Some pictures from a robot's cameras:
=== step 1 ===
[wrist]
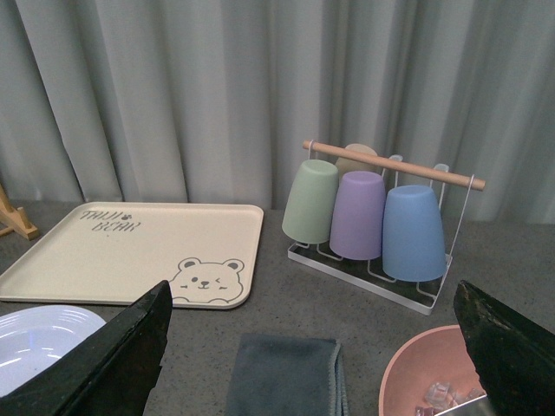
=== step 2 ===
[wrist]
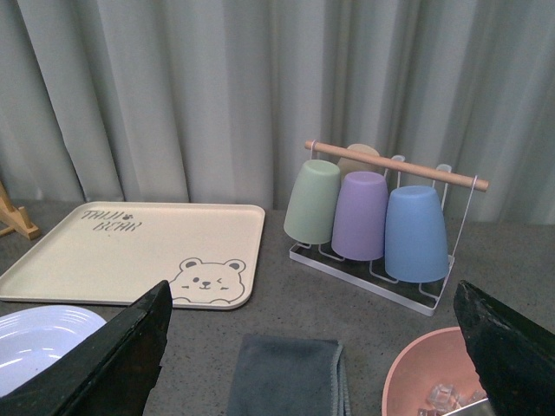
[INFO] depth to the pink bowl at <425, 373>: 31.3 centimeters
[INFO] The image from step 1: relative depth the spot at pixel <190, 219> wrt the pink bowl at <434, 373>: 34.6 centimeters
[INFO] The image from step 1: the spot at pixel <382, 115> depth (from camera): 60.5 centimeters
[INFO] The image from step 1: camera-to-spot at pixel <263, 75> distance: 59.0 centimeters
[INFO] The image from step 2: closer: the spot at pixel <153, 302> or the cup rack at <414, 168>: The spot at pixel <153, 302>
